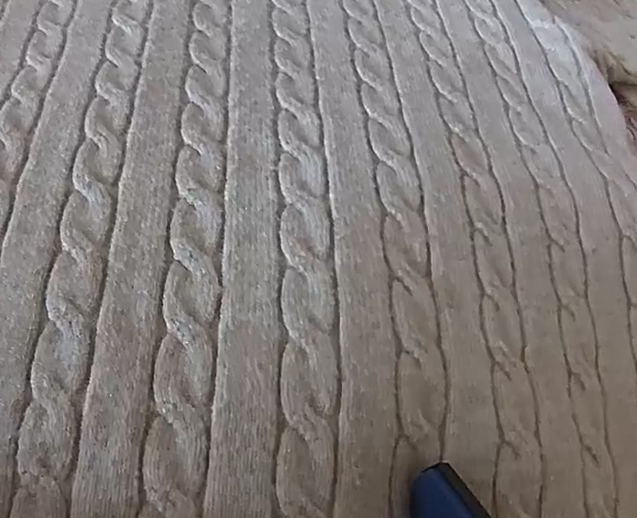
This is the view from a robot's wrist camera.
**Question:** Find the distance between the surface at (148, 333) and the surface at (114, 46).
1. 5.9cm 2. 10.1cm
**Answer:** 2. 10.1cm

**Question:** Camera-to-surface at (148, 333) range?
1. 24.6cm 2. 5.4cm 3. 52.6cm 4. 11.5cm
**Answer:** 4. 11.5cm

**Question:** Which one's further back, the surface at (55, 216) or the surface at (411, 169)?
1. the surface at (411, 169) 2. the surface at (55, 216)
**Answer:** 1. the surface at (411, 169)

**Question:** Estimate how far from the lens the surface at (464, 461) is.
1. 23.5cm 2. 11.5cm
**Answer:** 2. 11.5cm

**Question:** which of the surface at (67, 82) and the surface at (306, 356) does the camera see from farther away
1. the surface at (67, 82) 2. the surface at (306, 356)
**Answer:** 1. the surface at (67, 82)

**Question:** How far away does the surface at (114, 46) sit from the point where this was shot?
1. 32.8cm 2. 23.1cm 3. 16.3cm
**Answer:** 3. 16.3cm

